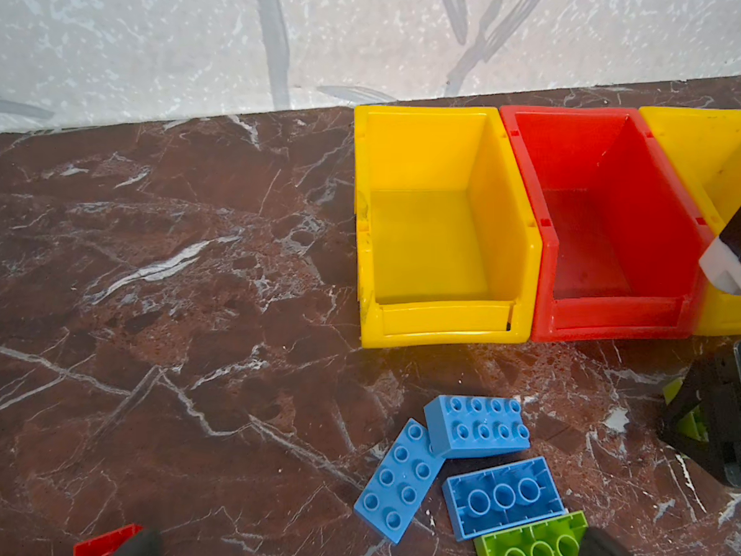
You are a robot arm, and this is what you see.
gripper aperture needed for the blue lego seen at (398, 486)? Approximately 3.3 centimetres.
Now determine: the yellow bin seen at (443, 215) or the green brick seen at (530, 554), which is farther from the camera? The yellow bin.
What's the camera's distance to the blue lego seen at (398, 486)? Approximately 25.5 centimetres.
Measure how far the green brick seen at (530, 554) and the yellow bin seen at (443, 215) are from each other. Approximately 26.2 centimetres.
